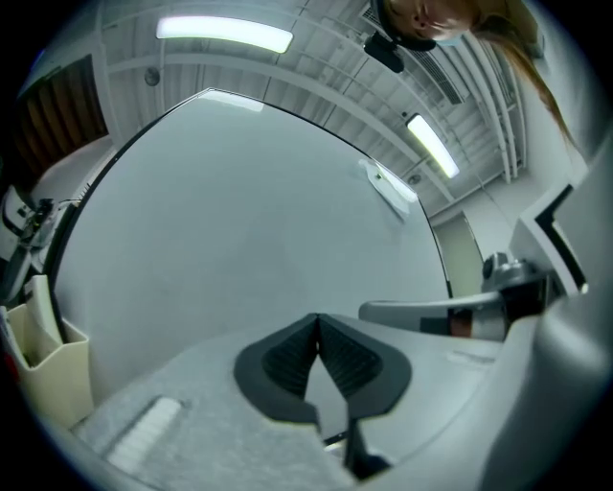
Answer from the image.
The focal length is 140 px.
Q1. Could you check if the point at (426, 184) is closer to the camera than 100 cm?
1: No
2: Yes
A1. 1

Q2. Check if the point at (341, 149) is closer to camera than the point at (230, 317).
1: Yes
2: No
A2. 2

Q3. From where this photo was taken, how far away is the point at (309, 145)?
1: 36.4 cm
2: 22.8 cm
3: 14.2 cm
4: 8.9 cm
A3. 1

